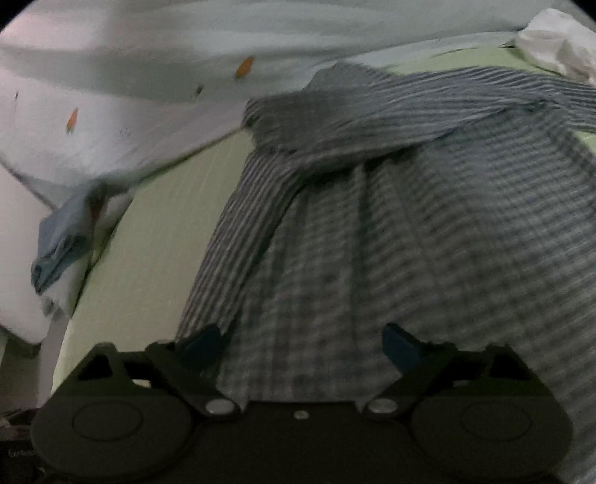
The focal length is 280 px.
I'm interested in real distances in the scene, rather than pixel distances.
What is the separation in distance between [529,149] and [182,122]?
0.602 metres

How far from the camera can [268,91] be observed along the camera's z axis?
0.499 meters

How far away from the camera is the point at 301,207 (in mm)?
267

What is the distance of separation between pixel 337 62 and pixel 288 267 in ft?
1.511

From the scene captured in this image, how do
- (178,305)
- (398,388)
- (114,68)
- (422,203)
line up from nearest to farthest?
(398,388) < (422,203) < (178,305) < (114,68)

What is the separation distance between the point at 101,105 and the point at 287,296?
2.008 ft

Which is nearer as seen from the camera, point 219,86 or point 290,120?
point 290,120

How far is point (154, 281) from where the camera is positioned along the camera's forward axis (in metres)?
0.338

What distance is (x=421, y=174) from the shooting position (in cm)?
23.0

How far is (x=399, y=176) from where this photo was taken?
243 millimetres

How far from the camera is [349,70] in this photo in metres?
0.414

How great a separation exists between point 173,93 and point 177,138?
102 mm

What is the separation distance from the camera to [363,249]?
0.211m

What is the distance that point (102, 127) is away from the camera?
45.6 cm

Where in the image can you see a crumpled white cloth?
[559, 45]

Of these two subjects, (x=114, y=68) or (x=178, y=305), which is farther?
(x=114, y=68)

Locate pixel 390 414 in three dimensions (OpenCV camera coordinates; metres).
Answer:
(0.019, 0.034, 0.052)

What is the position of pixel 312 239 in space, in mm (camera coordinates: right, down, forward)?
(7, -18, 242)
